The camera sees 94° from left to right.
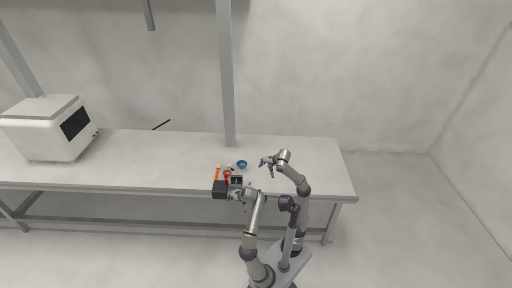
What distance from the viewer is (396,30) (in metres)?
2.825

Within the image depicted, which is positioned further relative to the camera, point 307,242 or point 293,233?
point 307,242

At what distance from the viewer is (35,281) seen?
2.345 m

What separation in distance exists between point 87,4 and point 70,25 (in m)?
0.384

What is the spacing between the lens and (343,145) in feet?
12.938

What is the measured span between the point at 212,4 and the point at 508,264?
4.313m

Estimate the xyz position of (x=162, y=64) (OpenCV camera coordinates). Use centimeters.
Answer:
(-123.7, -105.2, 318.1)

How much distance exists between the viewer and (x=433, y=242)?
2.765 m

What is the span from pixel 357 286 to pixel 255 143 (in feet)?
5.804

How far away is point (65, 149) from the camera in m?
2.271

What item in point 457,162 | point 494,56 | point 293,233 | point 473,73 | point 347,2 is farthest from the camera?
point 457,162

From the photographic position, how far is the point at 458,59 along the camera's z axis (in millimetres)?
3012

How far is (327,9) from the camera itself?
2712mm

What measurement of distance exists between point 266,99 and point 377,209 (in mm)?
2082

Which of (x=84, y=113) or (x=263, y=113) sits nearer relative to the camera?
(x=84, y=113)

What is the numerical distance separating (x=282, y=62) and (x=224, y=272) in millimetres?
2543

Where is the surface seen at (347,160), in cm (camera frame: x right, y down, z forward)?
(144.9, 26.1, 380.8)

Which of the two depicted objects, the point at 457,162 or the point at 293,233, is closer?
the point at 293,233

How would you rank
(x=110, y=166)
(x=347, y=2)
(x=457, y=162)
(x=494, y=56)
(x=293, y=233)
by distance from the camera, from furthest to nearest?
(x=457, y=162) → (x=494, y=56) → (x=347, y=2) → (x=110, y=166) → (x=293, y=233)

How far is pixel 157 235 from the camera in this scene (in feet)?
9.006

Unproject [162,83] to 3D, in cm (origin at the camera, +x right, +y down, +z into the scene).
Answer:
(-130.4, -84.4, 335.4)

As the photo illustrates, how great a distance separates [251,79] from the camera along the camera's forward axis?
327.2 centimetres

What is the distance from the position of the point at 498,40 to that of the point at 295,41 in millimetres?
2400
